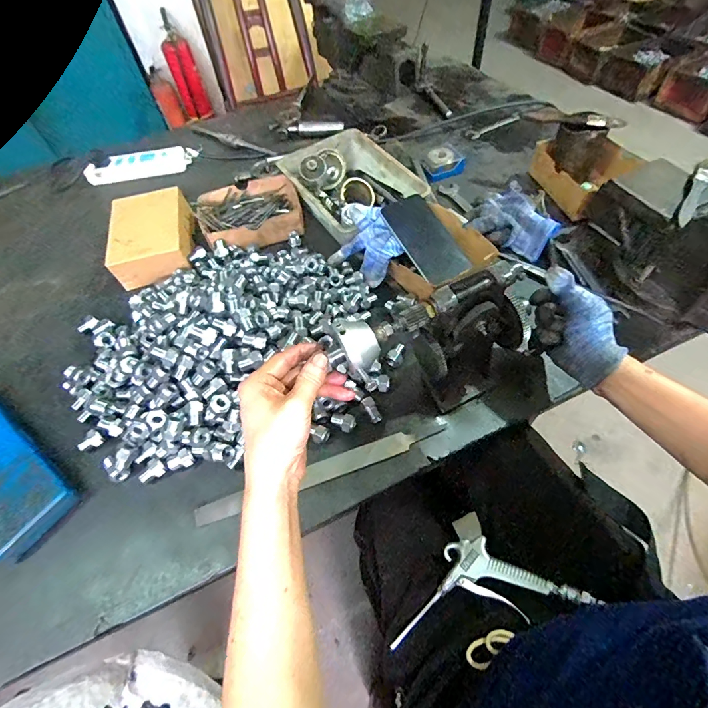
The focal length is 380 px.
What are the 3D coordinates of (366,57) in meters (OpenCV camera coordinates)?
(0.029, -0.688, 0.888)

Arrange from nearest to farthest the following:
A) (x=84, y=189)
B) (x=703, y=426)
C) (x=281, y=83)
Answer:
(x=703, y=426) < (x=84, y=189) < (x=281, y=83)

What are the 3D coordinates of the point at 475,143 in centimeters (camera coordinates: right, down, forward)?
(25.6, -44.5, 80.8)

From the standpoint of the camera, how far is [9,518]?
0.42 m

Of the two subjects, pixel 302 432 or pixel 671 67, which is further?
pixel 671 67

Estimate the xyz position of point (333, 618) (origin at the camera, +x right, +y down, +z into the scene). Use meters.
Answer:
(-0.045, 0.588, 0.851)

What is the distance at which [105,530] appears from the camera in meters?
0.44

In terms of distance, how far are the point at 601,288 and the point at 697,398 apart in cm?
25.2

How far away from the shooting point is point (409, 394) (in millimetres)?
485

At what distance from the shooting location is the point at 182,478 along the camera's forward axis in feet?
1.46

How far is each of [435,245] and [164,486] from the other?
49.5cm

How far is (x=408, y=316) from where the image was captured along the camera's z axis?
35.2 centimetres

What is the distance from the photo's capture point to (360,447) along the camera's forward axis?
1.511 ft

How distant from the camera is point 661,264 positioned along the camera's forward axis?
20.29 inches

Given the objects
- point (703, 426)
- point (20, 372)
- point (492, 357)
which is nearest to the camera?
point (703, 426)

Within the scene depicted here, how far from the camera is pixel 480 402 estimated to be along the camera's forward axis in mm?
482

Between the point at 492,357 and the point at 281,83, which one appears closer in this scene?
the point at 492,357

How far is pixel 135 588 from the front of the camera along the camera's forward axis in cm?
40.6

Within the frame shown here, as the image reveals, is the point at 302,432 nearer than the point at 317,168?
Yes

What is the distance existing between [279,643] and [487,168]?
0.82 meters

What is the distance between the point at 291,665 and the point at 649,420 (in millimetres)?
392

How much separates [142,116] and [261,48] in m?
0.86

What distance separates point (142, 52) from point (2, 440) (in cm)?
215.7
